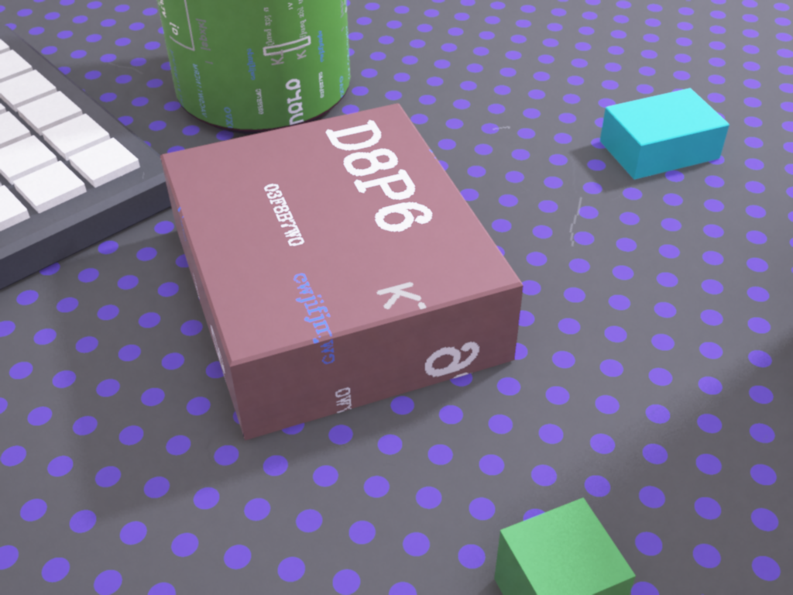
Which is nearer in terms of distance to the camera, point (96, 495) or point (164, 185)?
point (96, 495)

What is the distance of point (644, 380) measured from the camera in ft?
0.837

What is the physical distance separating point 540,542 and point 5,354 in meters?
0.159

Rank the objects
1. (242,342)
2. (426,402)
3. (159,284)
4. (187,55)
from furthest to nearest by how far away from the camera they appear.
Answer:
(187,55)
(159,284)
(426,402)
(242,342)

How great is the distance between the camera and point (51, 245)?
0.284m

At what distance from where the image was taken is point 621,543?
22.0cm

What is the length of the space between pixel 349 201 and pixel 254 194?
0.027 metres

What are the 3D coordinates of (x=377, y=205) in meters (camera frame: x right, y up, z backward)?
(-0.005, 0.026, -0.262)

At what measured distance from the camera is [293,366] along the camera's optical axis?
22.9cm

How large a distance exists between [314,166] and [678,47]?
0.184 meters

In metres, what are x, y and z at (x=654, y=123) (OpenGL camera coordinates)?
(0.087, 0.059, -0.316)

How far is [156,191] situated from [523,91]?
0.476ft

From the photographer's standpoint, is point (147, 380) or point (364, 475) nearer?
point (364, 475)

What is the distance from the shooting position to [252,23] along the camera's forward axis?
30.5 cm

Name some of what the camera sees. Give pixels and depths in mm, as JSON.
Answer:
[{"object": "box", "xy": [338, 266], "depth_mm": 244}]

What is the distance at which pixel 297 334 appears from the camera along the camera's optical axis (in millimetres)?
227

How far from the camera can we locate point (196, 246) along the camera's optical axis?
0.250 metres

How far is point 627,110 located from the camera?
0.322m
